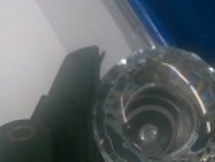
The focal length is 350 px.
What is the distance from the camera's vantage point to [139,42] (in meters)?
0.187

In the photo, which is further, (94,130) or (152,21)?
(152,21)

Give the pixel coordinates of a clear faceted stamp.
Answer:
[162,115]

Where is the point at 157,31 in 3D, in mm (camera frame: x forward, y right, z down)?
(174, 25, -25)

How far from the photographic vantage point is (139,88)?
8.9 cm

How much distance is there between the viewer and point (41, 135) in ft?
0.235

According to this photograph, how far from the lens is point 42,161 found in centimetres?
6.5

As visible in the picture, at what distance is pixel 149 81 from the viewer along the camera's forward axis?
8.9 cm

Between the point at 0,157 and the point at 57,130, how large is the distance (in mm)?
15

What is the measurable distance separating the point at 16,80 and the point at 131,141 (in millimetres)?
105

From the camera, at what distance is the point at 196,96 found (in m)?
0.086

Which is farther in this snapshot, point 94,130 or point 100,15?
point 100,15

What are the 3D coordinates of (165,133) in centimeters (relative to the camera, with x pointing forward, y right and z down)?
(8.7, 1.5, 1.3)

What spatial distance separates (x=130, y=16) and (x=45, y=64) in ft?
0.164

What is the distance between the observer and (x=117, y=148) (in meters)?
0.086

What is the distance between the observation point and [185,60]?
8.7 centimetres
